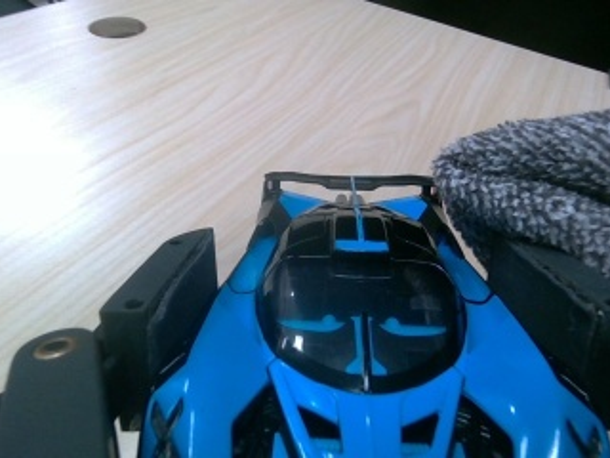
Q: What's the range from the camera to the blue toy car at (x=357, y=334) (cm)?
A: The camera is 6.8 cm from the blue toy car at (x=357, y=334).
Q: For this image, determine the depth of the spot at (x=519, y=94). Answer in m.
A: Estimated at 0.366 m.
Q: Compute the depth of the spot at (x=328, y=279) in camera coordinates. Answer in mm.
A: About 76 mm from the camera.
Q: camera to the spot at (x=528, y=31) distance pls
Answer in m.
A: It's 0.479 m away.
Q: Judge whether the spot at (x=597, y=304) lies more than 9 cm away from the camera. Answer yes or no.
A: no
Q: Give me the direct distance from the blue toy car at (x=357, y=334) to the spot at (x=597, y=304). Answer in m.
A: roughly 0.038 m
